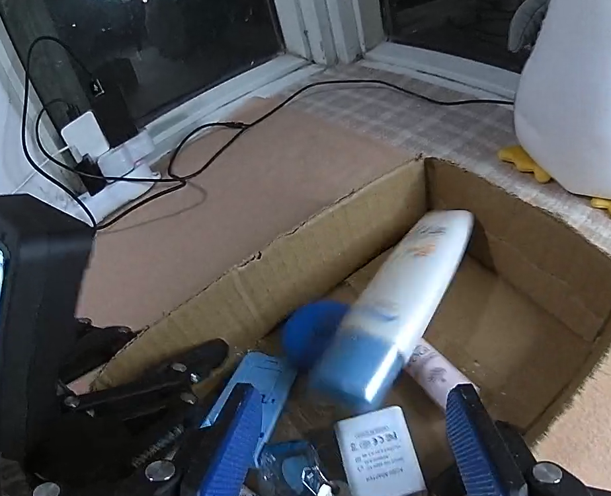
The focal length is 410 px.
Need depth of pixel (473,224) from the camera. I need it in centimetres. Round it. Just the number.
26
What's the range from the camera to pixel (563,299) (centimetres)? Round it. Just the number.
21
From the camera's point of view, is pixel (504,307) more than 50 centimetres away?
No
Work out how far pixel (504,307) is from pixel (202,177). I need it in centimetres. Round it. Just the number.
33
